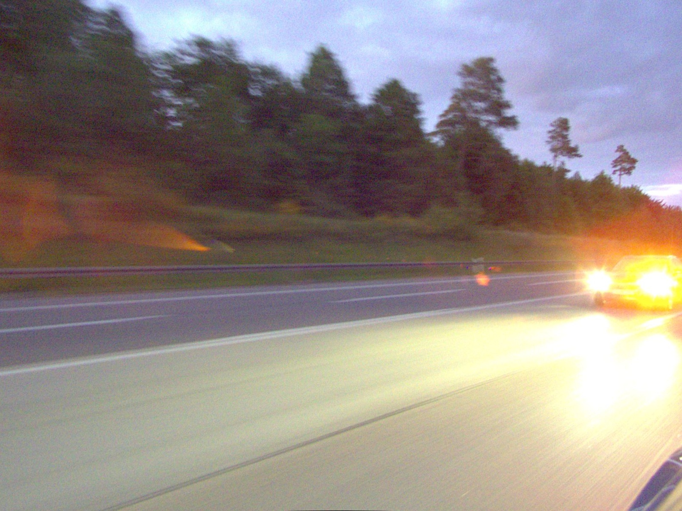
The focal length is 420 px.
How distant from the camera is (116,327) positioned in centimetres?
810

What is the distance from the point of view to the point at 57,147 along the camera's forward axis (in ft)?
86.3

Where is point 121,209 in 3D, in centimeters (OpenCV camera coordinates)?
(-1096, -222, 2111)

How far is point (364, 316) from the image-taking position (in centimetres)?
955

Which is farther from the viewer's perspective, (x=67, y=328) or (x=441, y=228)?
(x=441, y=228)

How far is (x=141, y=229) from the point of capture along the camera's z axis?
819 inches

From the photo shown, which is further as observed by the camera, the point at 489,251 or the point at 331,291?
the point at 489,251

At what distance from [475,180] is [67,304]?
56.3 m

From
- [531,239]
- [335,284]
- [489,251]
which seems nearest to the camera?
[335,284]

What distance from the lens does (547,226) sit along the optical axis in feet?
238

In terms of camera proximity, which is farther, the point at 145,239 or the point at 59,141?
the point at 59,141

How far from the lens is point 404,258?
2959 cm

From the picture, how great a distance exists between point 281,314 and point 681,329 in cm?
817

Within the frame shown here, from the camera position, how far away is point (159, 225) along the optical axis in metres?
21.4

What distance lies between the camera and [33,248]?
1743 cm

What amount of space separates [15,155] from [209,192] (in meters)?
11.1

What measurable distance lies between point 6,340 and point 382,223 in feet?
91.1

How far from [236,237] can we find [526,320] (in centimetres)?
1746

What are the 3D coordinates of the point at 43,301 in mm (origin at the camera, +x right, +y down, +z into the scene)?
(-8640, 1290, 12304)

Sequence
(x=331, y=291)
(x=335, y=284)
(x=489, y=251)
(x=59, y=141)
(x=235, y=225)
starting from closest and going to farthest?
(x=331, y=291) < (x=335, y=284) < (x=235, y=225) < (x=59, y=141) < (x=489, y=251)

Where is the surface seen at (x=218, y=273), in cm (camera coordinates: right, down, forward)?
(-534, 75, 1854)

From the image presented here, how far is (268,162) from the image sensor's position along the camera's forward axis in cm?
3563

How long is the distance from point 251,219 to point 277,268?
6.07 metres
